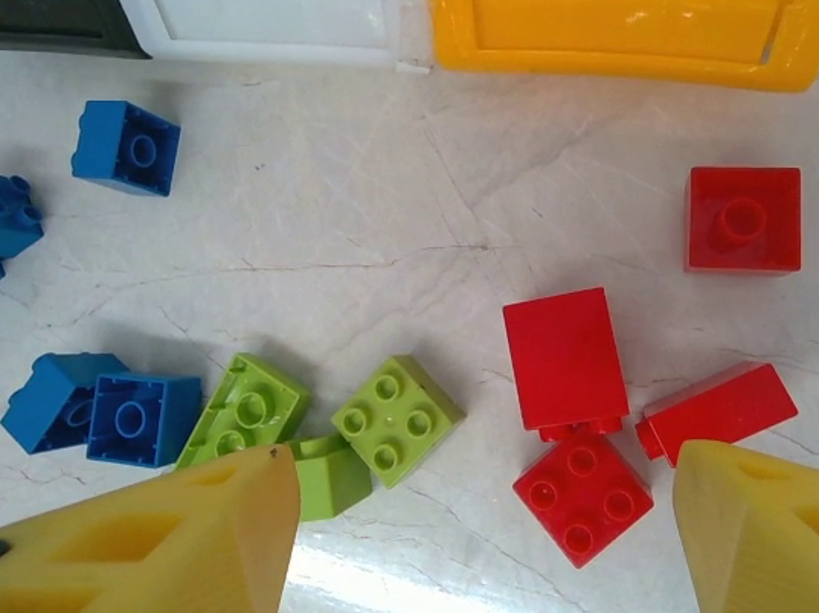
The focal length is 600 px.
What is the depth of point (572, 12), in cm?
18.3
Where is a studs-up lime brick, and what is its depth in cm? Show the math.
Position in the image: (398, 415)
Edge pixels: (364, 386), (429, 451)
Apparent span = √((429 − 364)² + (451 − 386)²) = 92 px
Real span ≈ 3.1 cm
Distance = focal length × real span ÷ apparent span = 600 × 3.1 ÷ 92 = 20.2 cm
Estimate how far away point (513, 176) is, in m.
0.224
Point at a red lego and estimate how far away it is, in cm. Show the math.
Position in the image: (581, 491)
Edge pixels: (549, 452), (618, 536)
Apparent span = √((618 − 549)² + (536 − 452)²) = 109 px
Real span ≈ 3.2 cm
Distance = focal length × real span ÷ apparent span = 600 × 3.2 ÷ 109 = 17.6 cm
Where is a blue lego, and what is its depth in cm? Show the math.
Position in the image: (127, 147)
Edge pixels: (118, 190), (134, 106)
Apparent span = √((134 − 118)² + (190 − 106)²) = 86 px
Real span ≈ 3.4 cm
Distance = focal length × real span ÷ apparent span = 600 × 3.4 ÷ 86 = 23.7 cm
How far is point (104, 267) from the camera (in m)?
0.260
